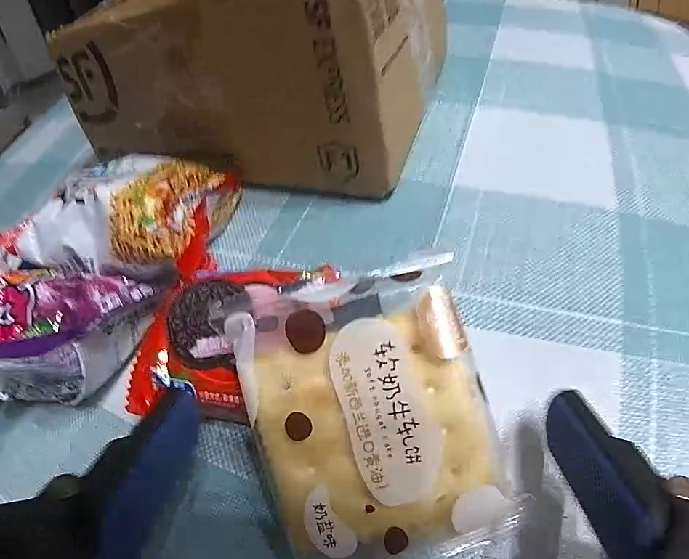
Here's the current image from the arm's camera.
Range to the noodle bag at pixel (147, 206)? Give it in inches. Format: JSON
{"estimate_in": 5.8}

Quick one: depth of the red cookie packet at pixel (204, 344)? Give it in inches. Format: JSON
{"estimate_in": 5.2}

Report the depth value at the surface at (602, 43). Give it in inches. Format: JSON
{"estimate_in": 11.0}

Which one is deeper in the image, the purple bag at pixel (59, 322) or the surface at (231, 267)? Format: JSON
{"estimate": "surface at (231, 267)"}

Figure out whether the surface at (315, 377) or the surface at (40, 213) is nearer the camera. Format: JSON
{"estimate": "surface at (315, 377)"}

How far do you reckon the surface at (646, 101) is from the noodle bag at pixel (147, 206)? Give it in inches. Format: JSON
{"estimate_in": 11.2}

Is the surface at (646, 101) or is the surface at (345, 512) the farther one from the camera? Format: JSON
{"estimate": "surface at (646, 101)"}

How far back from the lens is the surface at (458, 379)? Give it in inches. Format: JSON
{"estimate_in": 4.2}

